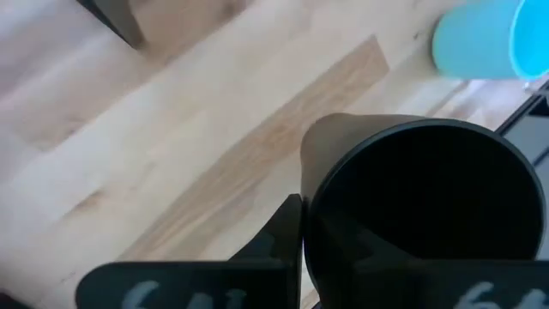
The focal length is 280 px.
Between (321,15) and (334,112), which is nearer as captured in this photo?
(321,15)

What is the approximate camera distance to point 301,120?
282 mm

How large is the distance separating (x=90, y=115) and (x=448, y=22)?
0.356 m

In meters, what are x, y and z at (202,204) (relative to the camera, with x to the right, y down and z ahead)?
(-0.072, 0.045, 0.264)

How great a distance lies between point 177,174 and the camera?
24.8 cm

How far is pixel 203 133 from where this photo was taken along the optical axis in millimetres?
248

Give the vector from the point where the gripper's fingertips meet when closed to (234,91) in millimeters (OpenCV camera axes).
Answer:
(-48, -78, 140)

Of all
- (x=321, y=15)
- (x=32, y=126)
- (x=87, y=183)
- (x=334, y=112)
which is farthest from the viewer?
(x=334, y=112)

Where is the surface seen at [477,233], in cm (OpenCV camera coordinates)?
(8.1, 3.1, 11.1)

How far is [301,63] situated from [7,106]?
9.09 inches

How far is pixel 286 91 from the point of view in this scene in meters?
0.268

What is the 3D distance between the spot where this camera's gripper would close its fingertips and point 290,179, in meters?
0.185

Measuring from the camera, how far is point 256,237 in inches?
2.73

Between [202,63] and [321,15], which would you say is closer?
[202,63]

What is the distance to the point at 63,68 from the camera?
0.651 feet

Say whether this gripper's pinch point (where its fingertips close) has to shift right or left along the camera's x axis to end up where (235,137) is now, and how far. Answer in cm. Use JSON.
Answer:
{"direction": "left", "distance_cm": 4.9}

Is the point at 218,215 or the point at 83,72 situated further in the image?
the point at 218,215

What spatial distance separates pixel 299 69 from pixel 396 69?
121 mm

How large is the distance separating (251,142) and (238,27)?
102mm

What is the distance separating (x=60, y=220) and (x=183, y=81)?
0.149 metres

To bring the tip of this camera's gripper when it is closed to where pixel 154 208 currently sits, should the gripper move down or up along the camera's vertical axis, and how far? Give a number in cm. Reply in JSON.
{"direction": "down", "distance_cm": 2.7}

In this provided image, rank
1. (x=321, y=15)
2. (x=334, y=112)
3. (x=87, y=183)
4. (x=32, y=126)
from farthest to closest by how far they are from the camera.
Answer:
(x=334, y=112), (x=321, y=15), (x=87, y=183), (x=32, y=126)

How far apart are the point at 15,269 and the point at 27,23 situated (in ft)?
0.610

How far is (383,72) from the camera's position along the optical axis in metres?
0.305

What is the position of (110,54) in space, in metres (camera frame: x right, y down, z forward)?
(-0.126, -0.077, 0.207)

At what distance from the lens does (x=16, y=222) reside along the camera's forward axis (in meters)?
0.211

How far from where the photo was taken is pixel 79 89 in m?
0.205
